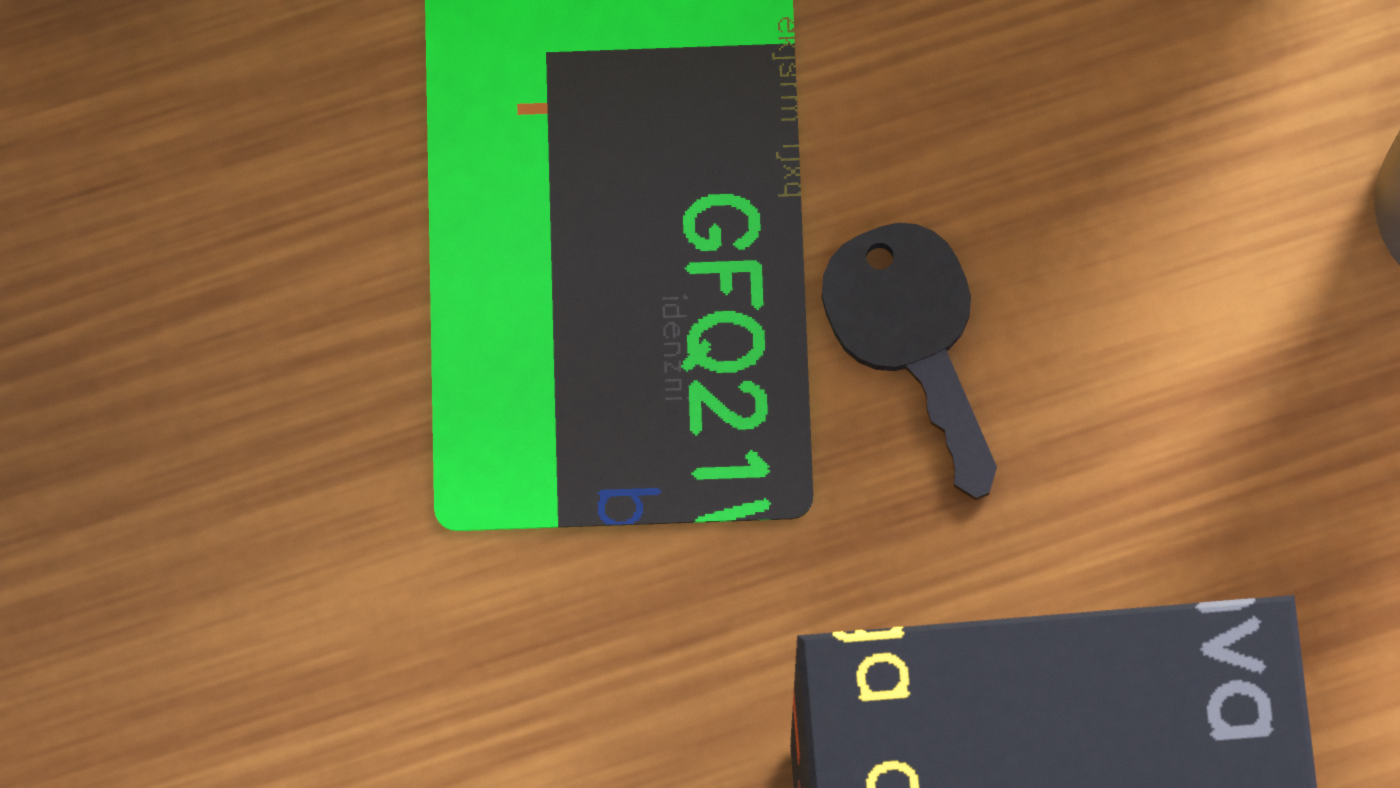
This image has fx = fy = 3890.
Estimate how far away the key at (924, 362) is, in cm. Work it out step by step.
Actual size ≈ 4.2 cm
Opposite edges: (868, 231), (982, 497)
Size in the image = √((982 − 868)² + (497 − 231)²) = 289 px
Distance from the camera = focal length × actual size ÷ size in the image = 3890 × 4.2 ÷ 289 = 56.5 cm
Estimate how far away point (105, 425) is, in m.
0.56
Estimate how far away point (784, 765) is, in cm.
54.5
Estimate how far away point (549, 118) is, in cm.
56.7
